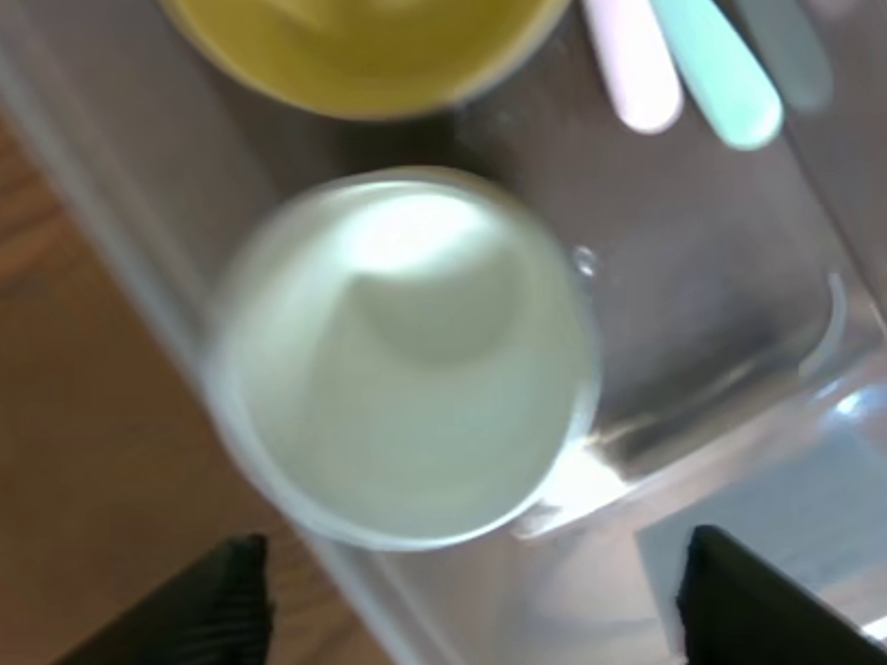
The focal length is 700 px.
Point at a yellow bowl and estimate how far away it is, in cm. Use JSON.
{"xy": [371, 22], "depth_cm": 22.4}
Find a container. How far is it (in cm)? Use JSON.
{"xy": [873, 358], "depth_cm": 25.0}
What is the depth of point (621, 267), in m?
0.252
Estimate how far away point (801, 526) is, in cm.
20.5
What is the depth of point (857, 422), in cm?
25.5
